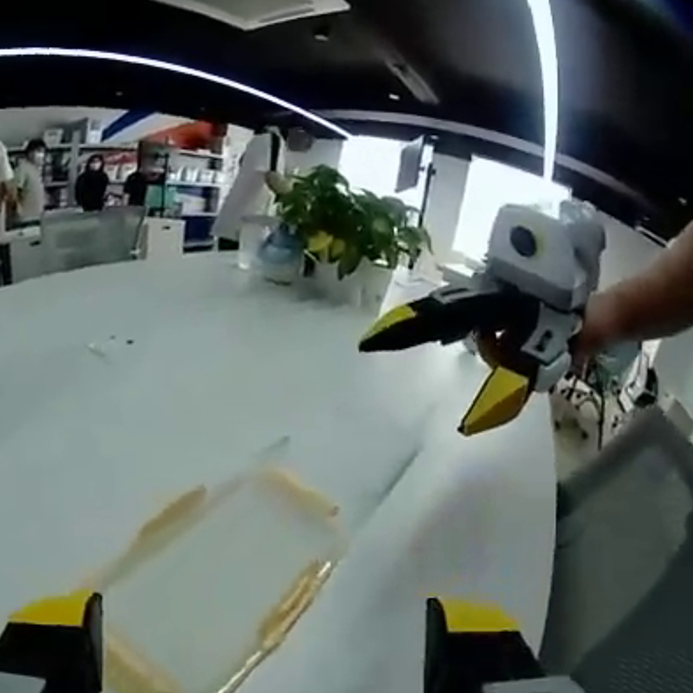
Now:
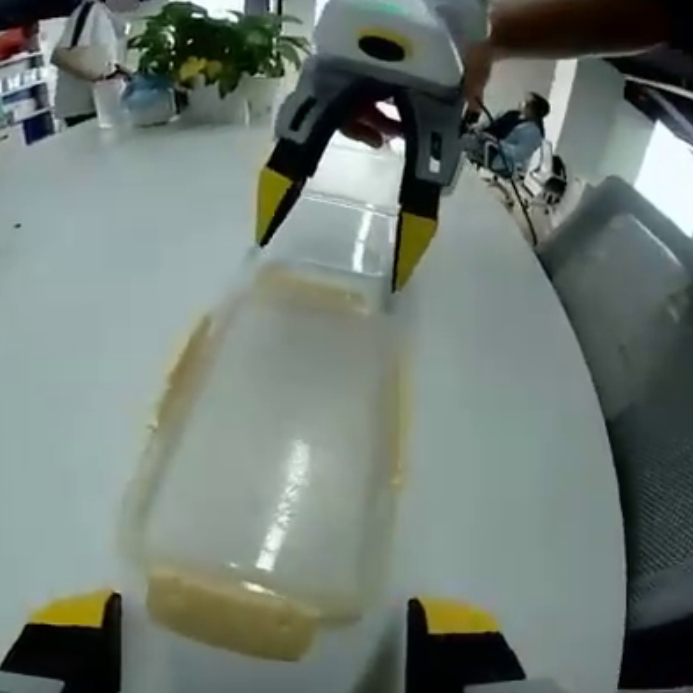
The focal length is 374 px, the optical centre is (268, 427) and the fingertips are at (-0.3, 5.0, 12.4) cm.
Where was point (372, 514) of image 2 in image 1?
[239, 657]
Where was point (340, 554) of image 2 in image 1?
[202, 668]
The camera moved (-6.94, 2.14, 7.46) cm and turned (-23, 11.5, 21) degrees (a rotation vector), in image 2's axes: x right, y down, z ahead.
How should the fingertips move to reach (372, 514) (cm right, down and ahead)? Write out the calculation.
Match in image 1: (239, 657)
Lens distortion: significant, but it mostly cancels in the depth
With the camera's turn undone = (239, 657) rotated by (23, -11.5, -21) degrees = (221, 496)
Parallax in x = 221 - 372 = -151 px
Pixels from centre = 221 - 268 = -47 px
Depth = (focal length · move right - pixels from centre · move ahead) / parallax = (374 · (-6.94) - (-47) · 7.46) / (-151) = (-2595.56 - (-350.62)) / (-151) = -2244.94 / (-151) = 14.9 cm
Right of the camera ≈ 4.3 cm
Down from the camera ≈ 3.6 cm
Offset = (right, down, depth) - fingertips = (4.3, 3.6, 14.9) - (-0.3, 5.0, 12.4) = (4.6, -1.4, 2.5) cm
Would the fingertips close on that exact spot? no
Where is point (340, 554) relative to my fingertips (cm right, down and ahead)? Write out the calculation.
Match in image 1: (202, 668)
Lens distortion: significant, but it mostly cancels in the depth
With the camera's turn undone = (202, 668) rotated by (23, -11.5, -21) degrees = (195, 517)
Parallax in x = 195 - 340 = -145 px
Pixels from centre = 195 - 268 = -73 px
Depth = (focal length · move right - pixels from centre · move ahead) / parallax = (374 · (-6.94) - (-73) · 7.46) / (-145) = (-2595.56 - (-544.58)) / (-145) = -2050.98 / (-145) = 14.1 cm
Right of the camera ≈ 2.9 cm
Down from the camera ≈ 5.1 cm
Offset = (right, down, depth) - fingertips = (2.9, 5.1, 14.1) - (-0.3, 5.0, 12.4) = (3.2, 0.1, 1.7) cm
Would the fingertips close on that exact spot? no
